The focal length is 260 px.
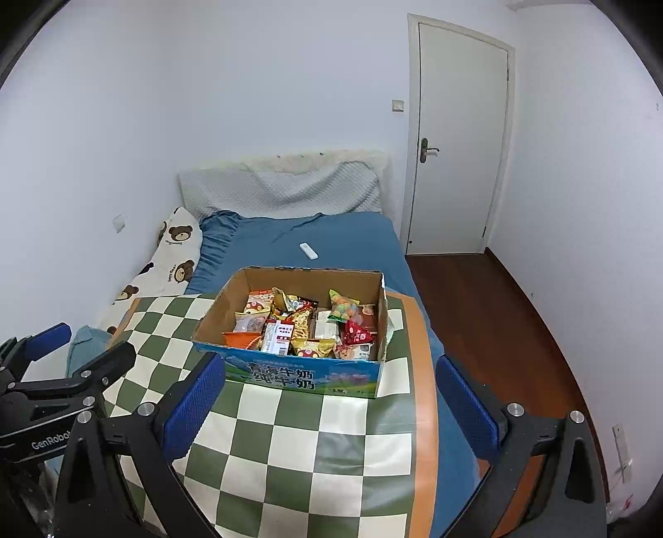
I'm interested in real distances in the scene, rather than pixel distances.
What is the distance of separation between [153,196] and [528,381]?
2.602m

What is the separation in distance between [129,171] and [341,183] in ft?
4.439

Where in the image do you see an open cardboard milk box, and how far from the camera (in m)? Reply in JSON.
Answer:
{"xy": [306, 374], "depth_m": 0.384}

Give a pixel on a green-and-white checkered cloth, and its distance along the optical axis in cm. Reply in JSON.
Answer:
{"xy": [290, 447], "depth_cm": 35.2}

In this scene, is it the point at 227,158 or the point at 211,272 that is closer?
the point at 211,272

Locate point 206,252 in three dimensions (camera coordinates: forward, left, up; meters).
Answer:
(1.422, 0.745, 0.167)

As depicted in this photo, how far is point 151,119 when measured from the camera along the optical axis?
109.7cm

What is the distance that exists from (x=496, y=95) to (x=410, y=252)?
5.006 ft

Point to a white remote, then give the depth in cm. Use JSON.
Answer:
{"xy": [308, 250], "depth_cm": 141.6}

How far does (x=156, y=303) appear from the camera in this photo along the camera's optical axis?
62.7cm

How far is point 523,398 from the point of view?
41.08 inches

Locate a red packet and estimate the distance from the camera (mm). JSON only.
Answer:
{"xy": [356, 333], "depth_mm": 486}

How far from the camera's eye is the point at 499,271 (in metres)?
1.899

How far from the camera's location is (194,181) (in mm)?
1576

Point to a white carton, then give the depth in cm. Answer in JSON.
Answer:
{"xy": [279, 335], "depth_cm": 48.7}

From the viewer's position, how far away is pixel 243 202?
168.3 cm

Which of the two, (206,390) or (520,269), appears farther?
(520,269)

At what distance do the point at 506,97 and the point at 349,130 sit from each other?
1.266m

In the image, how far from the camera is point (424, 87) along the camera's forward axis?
49.04 inches

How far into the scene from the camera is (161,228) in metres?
1.405

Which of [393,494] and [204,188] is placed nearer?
[393,494]

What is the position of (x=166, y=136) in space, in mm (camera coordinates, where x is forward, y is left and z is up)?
(1305, 1138, 998)
